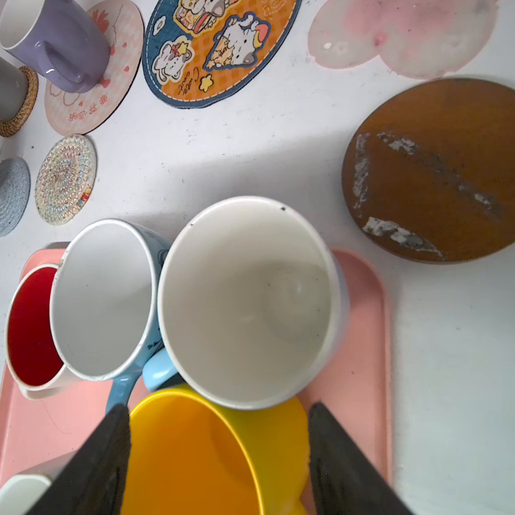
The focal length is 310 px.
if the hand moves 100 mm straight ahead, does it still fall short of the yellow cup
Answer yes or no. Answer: no
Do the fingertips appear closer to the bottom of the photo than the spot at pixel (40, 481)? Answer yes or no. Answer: No.
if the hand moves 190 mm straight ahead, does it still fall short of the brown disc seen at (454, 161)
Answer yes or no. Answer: no
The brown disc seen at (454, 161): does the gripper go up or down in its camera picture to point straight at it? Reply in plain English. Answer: For the fingers to point right at the brown disc seen at (454, 161), the wrist-cam view says move up.
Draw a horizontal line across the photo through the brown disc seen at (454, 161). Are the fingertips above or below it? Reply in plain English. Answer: In the photo, the fingertips are below the brown disc seen at (454, 161).
